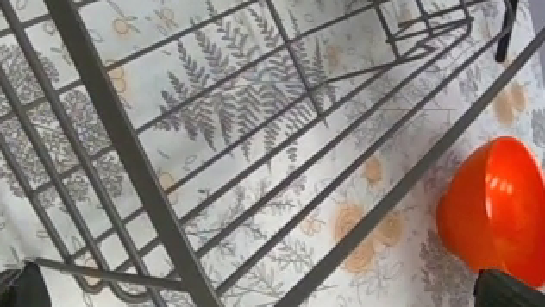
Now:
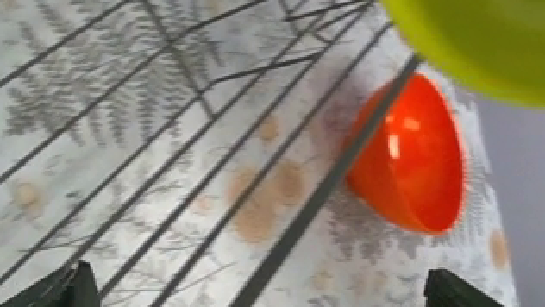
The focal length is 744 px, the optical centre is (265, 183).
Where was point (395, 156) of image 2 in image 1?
[491, 214]
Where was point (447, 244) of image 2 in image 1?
out of view
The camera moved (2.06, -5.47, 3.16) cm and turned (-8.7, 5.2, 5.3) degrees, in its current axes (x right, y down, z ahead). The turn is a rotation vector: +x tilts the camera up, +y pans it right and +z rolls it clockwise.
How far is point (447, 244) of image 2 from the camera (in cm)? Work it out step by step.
Match in image 1: out of view, so can't triangulate
Depth ≈ 63.9 cm
